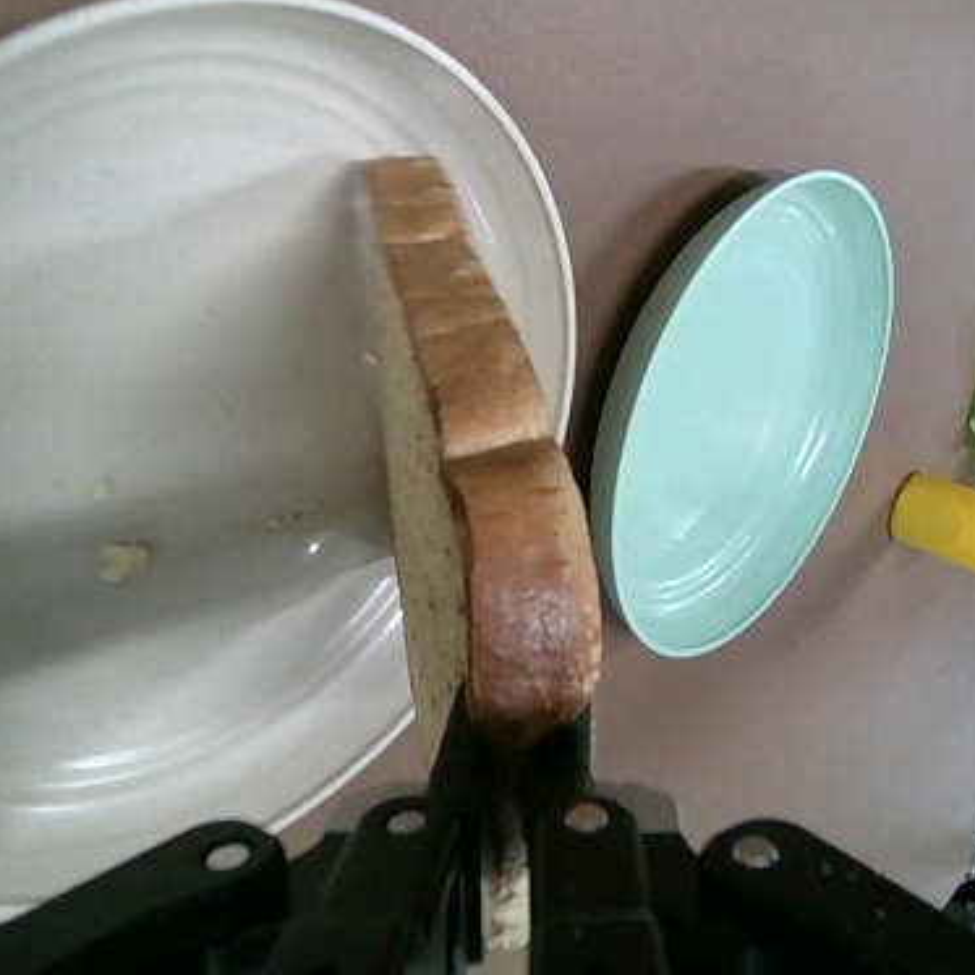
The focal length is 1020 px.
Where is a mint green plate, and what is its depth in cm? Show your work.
Location: (741, 401)
Edge pixels: (658, 648), (817, 172)
Span in the image = sqrt((817 - 658)^2 + (648 - 172)^2) = 502 px
Real span ≈ 19.2 cm
Distance from the camera = focal length * real span / span in the image = 1020 * 19.2 / 502 = 39.0 cm
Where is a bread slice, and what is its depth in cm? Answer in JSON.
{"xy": [497, 571], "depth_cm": 12.6}
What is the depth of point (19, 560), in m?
0.200
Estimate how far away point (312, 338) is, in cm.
23.8
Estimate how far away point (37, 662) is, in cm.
20.8
